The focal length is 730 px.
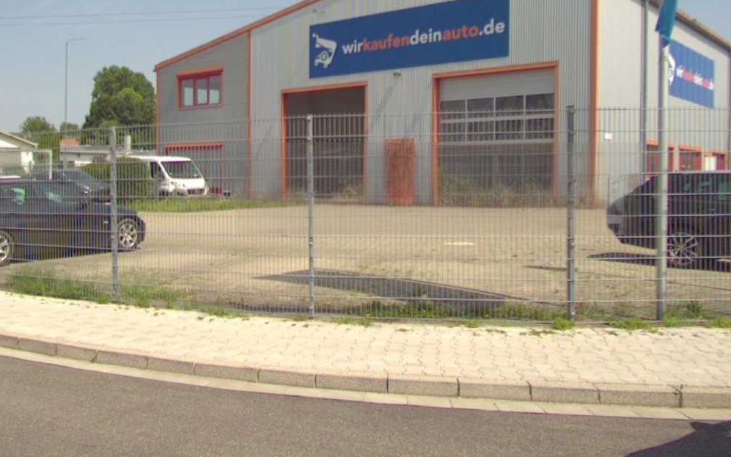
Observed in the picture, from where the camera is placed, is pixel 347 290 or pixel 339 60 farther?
pixel 339 60

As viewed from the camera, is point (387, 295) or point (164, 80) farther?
point (164, 80)

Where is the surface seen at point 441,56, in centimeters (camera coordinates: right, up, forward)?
(254, 574, 2563)

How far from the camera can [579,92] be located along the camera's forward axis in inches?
917

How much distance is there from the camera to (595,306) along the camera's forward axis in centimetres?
860

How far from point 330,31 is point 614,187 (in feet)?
72.1

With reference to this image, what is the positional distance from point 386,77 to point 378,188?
20.0 meters

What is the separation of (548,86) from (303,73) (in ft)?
31.2

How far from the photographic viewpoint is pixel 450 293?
9295 mm

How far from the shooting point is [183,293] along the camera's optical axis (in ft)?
29.3

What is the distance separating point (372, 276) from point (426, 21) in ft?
56.5

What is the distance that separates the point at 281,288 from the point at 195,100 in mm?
24890

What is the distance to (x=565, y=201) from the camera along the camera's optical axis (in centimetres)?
746

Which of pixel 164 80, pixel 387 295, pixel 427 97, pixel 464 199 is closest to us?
pixel 464 199

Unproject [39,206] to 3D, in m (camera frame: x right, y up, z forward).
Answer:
(-4.08, 0.25, 8.68)

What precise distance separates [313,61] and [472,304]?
863 inches

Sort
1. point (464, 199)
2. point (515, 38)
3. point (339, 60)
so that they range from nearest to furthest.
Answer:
point (464, 199), point (515, 38), point (339, 60)

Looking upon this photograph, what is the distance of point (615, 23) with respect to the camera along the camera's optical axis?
24194mm

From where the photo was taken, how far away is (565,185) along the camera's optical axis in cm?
741

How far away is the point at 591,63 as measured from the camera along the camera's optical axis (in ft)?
75.6

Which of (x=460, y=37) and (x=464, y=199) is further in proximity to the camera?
(x=460, y=37)

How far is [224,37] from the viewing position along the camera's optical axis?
30.8m

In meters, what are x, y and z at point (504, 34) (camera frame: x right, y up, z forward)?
(4.37, 6.05, 24.39)
